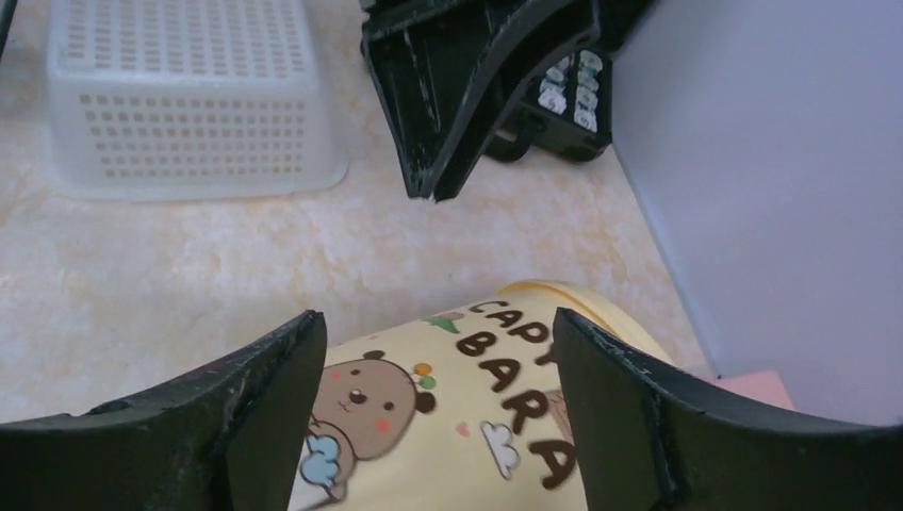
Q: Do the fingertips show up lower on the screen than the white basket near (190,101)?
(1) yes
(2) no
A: 1
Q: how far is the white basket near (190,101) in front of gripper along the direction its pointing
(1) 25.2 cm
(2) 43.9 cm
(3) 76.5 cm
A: 1
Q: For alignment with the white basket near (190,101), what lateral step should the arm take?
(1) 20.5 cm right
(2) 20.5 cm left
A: 2
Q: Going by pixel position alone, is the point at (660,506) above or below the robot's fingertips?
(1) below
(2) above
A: 1
